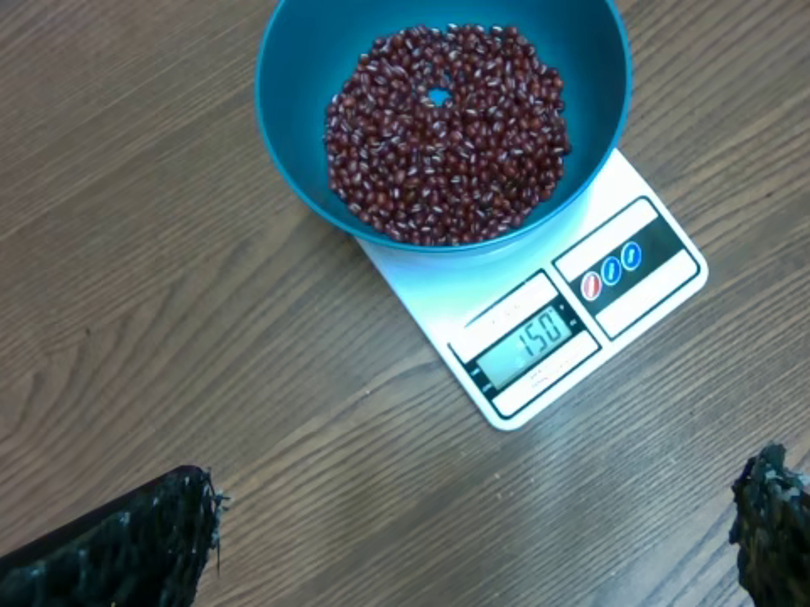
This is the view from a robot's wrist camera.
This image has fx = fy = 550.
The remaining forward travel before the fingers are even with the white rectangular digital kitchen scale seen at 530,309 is 7.9 inches.
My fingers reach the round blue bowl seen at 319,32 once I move 3.2 inches left, 2.9 inches up and 9.2 inches forward.
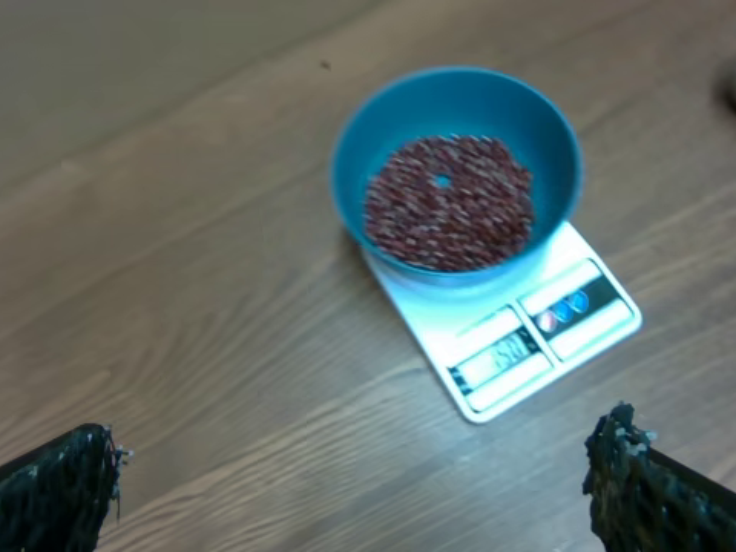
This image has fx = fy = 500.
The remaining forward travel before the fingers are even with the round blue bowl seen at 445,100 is 13.4 inches.
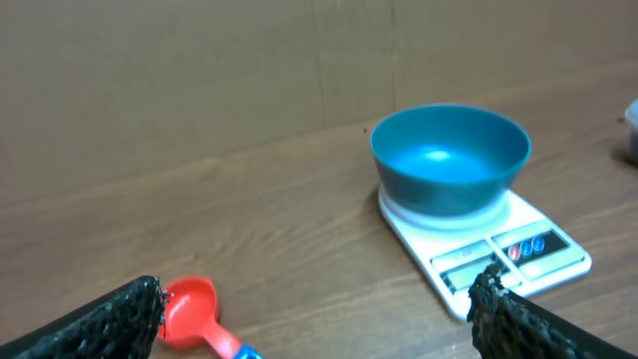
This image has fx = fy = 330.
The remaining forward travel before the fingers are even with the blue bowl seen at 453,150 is 13.2 inches.
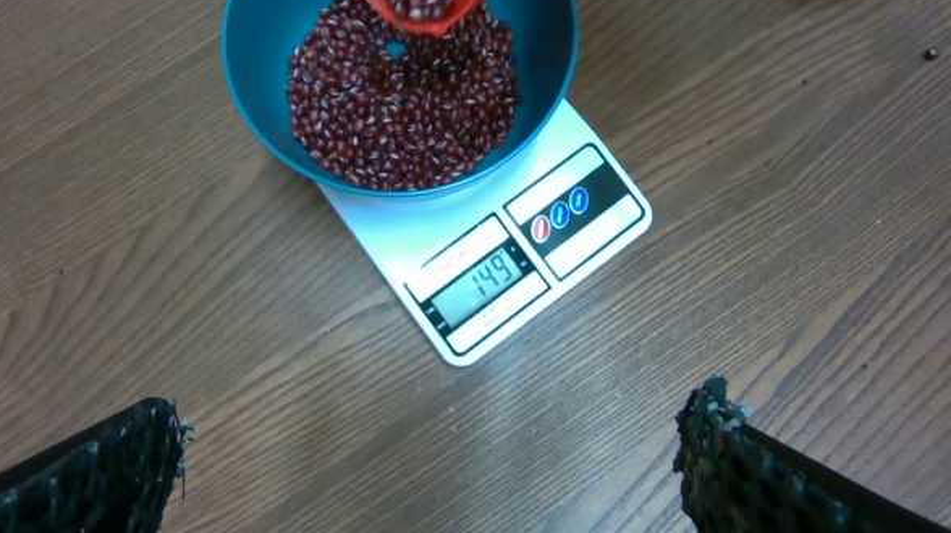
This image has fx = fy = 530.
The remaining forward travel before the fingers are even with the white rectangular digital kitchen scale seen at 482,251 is 8.0 inches.
